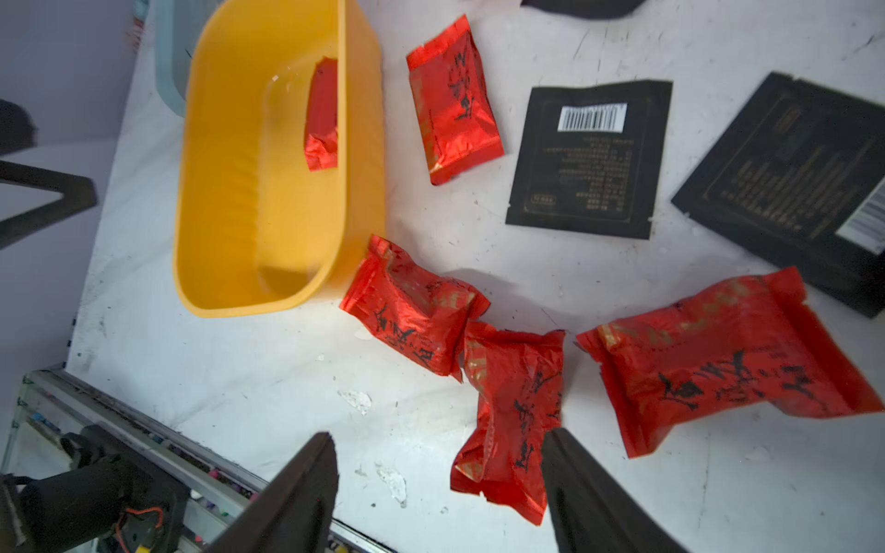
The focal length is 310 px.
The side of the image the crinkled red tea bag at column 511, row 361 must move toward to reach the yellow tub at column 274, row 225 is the left.
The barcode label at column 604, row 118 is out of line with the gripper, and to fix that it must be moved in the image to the left.
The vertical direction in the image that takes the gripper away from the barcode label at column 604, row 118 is down.
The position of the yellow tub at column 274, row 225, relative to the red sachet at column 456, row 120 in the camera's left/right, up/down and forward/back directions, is 163 millimetres to the left, 58 millimetres down and 73 millimetres forward.
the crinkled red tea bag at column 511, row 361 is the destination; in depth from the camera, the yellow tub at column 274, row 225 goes closer
